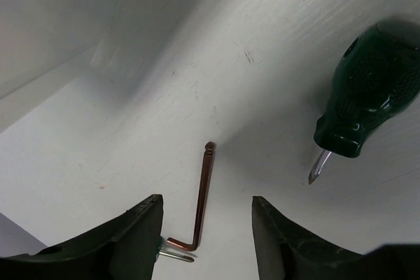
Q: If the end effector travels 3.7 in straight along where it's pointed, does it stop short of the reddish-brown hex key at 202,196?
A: no
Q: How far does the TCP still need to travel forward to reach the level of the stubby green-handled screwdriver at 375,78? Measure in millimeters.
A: 15 mm along the approach axis.
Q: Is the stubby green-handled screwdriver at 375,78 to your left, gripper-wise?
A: no
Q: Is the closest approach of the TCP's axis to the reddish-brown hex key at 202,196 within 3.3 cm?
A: no
